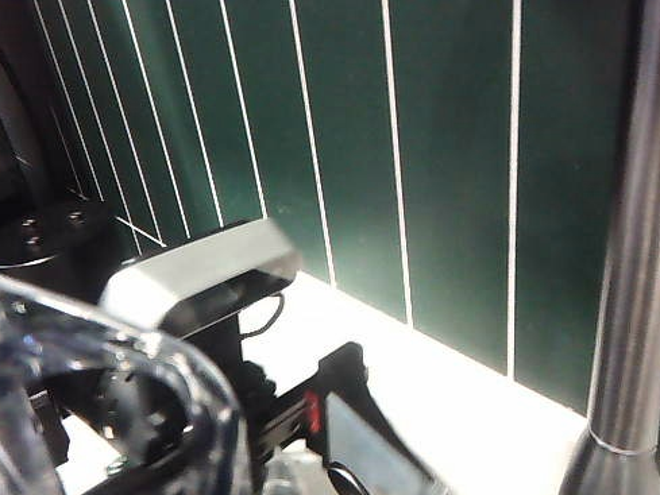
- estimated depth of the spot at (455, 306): 15.2 in.
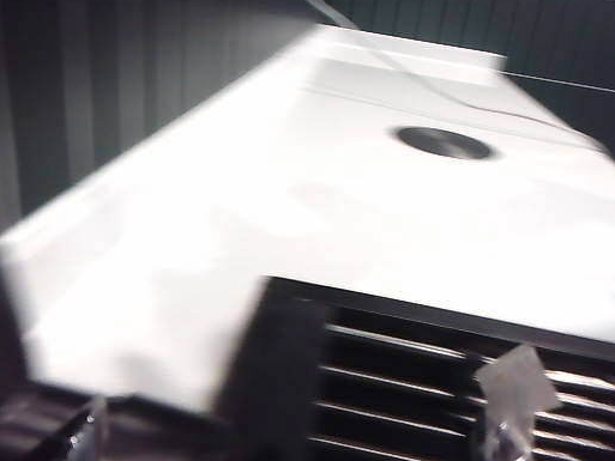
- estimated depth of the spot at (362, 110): 38.0 in.
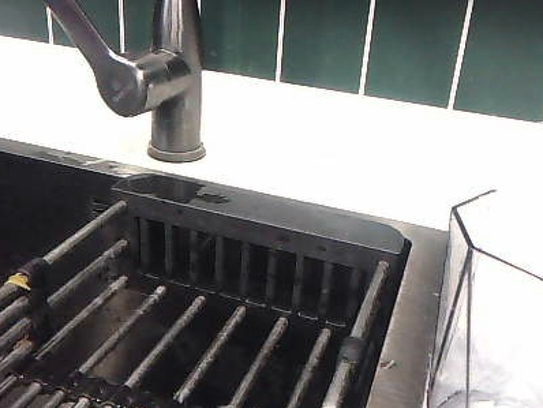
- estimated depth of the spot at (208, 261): 17.6 in.
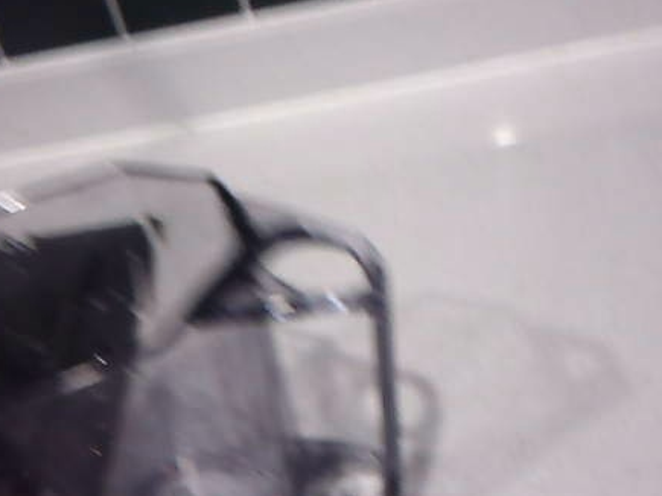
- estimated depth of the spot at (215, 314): 5.0 in.
